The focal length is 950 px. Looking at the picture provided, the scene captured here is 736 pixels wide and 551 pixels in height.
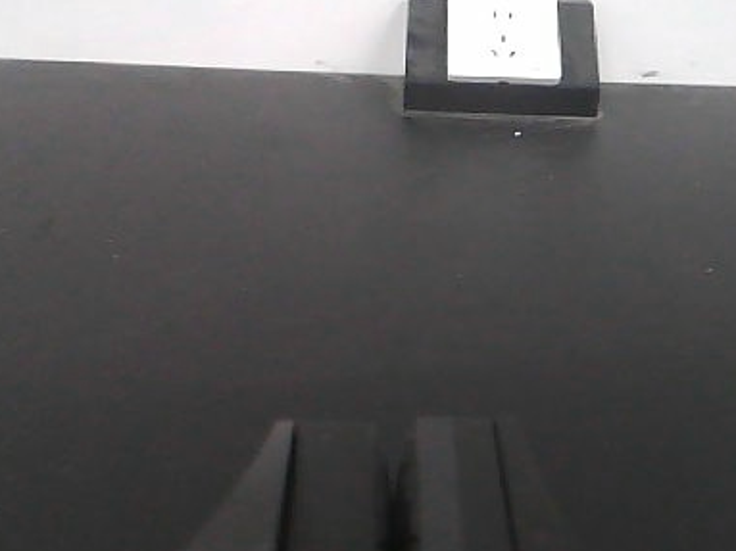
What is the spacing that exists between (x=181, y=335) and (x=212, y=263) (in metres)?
0.07

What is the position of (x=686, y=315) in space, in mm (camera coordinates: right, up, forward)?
(158, -20, 470)

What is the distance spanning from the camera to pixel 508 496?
10.1 cm

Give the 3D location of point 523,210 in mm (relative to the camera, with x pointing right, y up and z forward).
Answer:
(94, 39, 568)

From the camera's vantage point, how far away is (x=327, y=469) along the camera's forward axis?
0.11 m

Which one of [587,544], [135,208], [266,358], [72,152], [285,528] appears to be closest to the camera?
[285,528]

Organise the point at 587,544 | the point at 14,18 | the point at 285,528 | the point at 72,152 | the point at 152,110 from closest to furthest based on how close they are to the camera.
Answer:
the point at 285,528 < the point at 587,544 < the point at 72,152 < the point at 152,110 < the point at 14,18

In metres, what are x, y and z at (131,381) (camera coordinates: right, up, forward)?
(-0.102, -0.045, 0.416)

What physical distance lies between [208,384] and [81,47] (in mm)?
471

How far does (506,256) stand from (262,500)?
429 mm

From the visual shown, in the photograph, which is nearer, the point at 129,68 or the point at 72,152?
the point at 72,152

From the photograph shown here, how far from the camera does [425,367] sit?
0.43 meters

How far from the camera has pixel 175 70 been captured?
2.558 ft

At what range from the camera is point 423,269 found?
0.50m

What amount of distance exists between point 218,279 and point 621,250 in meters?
0.22

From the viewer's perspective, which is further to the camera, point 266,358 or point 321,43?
point 321,43

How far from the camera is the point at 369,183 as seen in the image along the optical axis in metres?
0.60

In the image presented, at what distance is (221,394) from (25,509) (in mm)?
91

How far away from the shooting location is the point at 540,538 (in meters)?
0.10

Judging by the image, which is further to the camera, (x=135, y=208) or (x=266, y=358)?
(x=135, y=208)

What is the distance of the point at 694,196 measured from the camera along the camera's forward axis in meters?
0.59

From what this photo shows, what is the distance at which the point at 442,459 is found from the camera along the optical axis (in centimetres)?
10.6

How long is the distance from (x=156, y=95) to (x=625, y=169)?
354 mm
